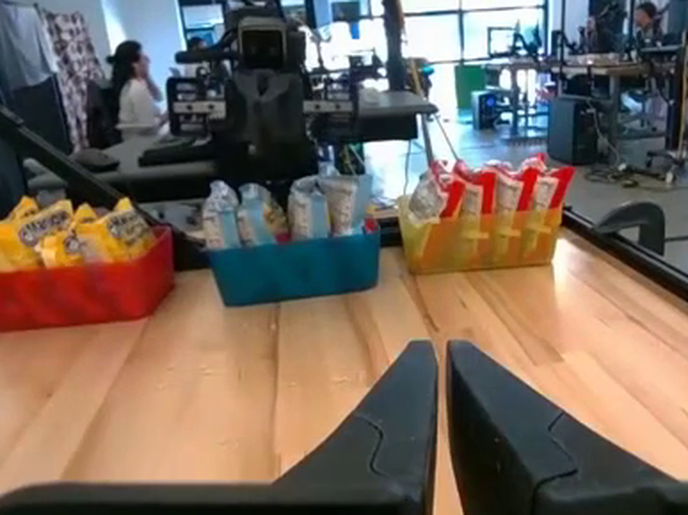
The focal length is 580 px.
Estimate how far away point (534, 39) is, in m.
4.86
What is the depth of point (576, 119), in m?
4.81
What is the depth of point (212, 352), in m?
0.52
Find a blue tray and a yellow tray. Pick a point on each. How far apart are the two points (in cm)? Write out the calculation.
Blue tray: at (317, 267), depth ≈ 60.8 cm
Yellow tray: at (468, 242), depth ≈ 64.8 cm
Gap across the image ≈ 16.6 cm
Depth gap = 64.8 - 60.8 = 4.0 cm
Total distance = √(gap across the image² + depth gap²) = √(16.6² + 4.0²) = 17.1 cm
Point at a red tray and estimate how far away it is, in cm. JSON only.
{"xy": [96, 293], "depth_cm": 58.5}
